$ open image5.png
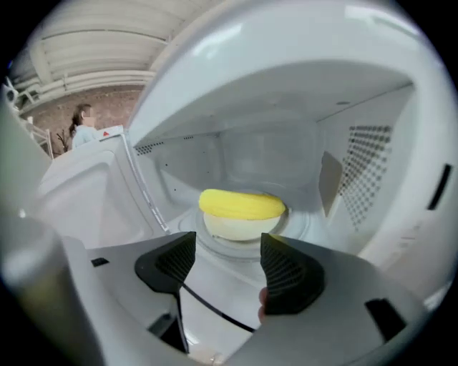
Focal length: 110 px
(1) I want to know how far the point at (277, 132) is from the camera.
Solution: 271 mm
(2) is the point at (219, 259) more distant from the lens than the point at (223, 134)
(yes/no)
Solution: No
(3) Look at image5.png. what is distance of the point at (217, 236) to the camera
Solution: 173 mm
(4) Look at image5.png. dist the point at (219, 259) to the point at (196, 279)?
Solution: 61 mm
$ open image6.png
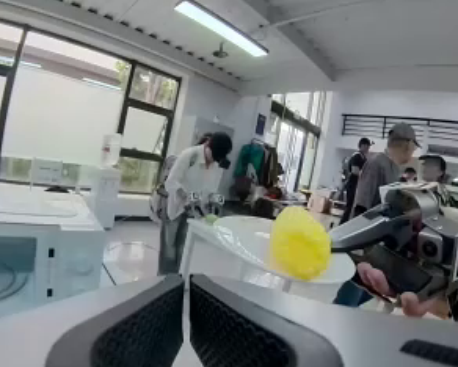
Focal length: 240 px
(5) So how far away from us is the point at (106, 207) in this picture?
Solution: 2903 mm
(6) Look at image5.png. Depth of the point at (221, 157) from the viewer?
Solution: 407 mm
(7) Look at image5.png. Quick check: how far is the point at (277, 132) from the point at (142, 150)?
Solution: 324 mm
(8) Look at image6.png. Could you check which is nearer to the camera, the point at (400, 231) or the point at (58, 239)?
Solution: The point at (400, 231)
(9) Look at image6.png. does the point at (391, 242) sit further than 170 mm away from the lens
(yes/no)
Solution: Yes
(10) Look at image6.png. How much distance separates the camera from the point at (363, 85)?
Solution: 3049 mm
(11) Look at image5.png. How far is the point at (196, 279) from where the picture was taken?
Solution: 143 mm
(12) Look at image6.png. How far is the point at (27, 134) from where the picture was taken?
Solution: 2487 mm
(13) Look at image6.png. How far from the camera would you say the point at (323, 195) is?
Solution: 6622 mm
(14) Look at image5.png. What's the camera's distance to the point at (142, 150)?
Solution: 159 mm
